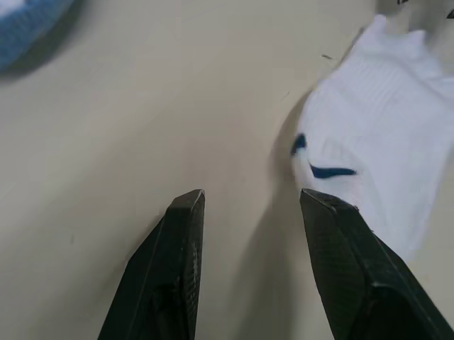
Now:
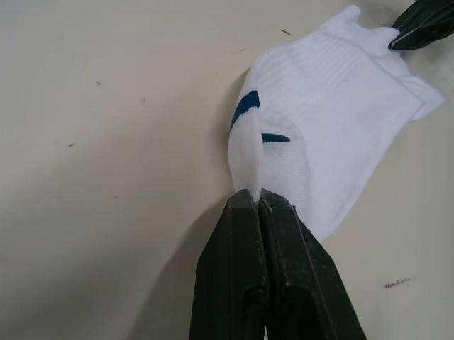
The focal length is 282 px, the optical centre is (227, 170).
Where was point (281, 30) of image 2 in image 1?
[321, 56]
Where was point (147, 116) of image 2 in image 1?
[237, 170]
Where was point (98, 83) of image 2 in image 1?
[190, 147]
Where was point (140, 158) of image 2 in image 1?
[243, 211]
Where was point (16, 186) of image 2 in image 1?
hidden
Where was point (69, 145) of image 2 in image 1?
hidden
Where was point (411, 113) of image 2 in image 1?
out of view
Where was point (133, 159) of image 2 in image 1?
[237, 214]
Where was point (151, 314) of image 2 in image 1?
out of view
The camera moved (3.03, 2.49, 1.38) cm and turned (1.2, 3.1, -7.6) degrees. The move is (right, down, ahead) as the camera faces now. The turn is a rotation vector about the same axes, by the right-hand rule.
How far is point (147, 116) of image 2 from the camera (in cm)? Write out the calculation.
Match in image 1: (237, 170)
Lens distortion: small
Without the rotation = (237, 170) rotated by (-1.2, -3.1, 7.6) degrees = (221, 176)
Shift in x = 221 − 147 = 74 px
Pixels from centre = 221 − 227 = -6 px
Depth = (focal length × move right − pixels from centre × move ahead) ÷ shift = (282 × 3.03 − (-6) × 1.38) ÷ 74 = (854.46 − (-8.28)) ÷ 74 = 862.74 ÷ 74 = 11.7 cm
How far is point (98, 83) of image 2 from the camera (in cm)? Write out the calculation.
Match in image 1: (190, 147)
Lens distortion: small
Without the rotation = (190, 147) rotated by (-1.2, -3.1, 7.6) degrees = (177, 147)
Shift in x = 177 − 98 = 79 px
Pixels from centre = 177 − 227 = -50 px
Depth = (focal length × move right − pixels from centre × move ahead) ÷ shift = (282 × 3.03 − (-50) × 1.38) ÷ 79 = (854.46 − (-69)) ÷ 79 = 923.46 ÷ 79 = 11.7 cm
